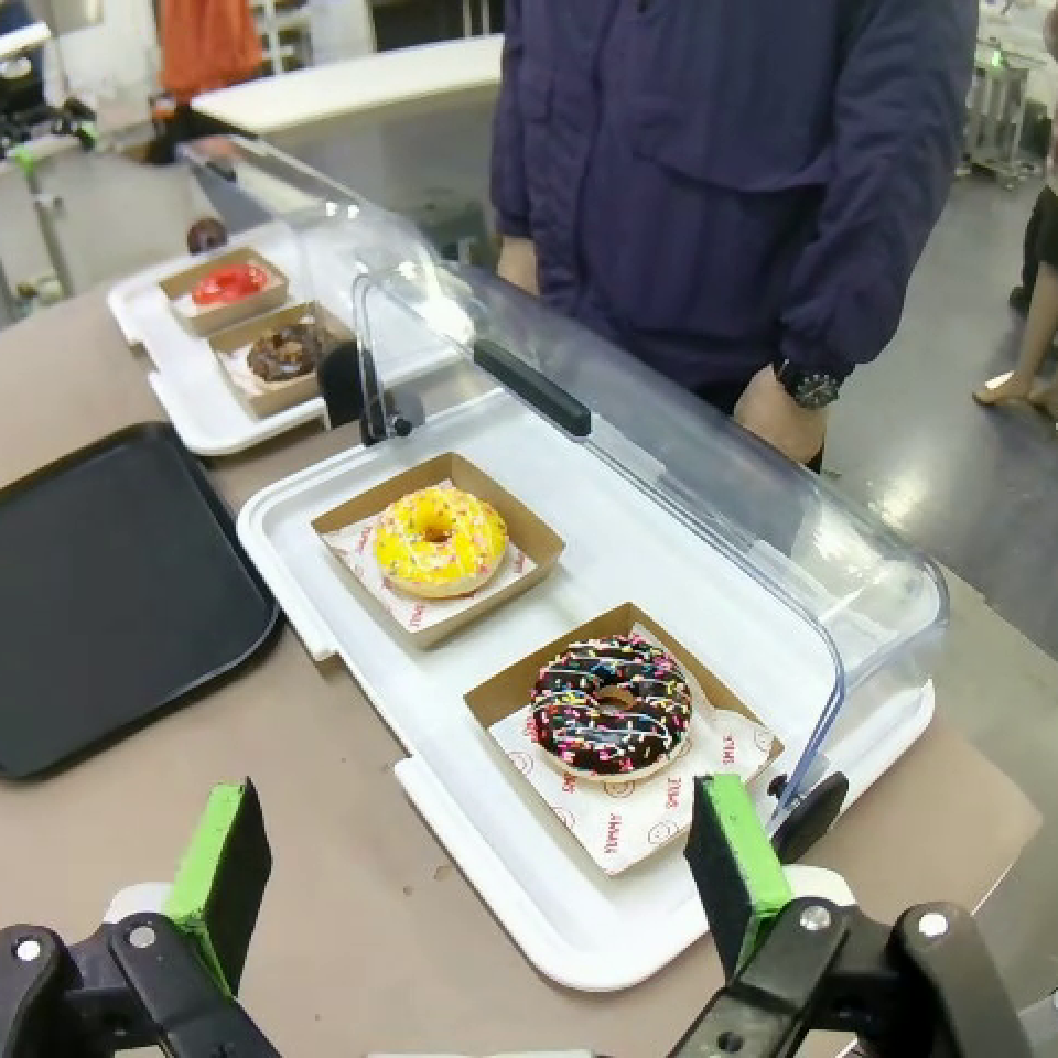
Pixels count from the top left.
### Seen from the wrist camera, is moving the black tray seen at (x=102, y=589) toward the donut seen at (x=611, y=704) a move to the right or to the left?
right

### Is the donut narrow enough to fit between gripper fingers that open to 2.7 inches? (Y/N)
N

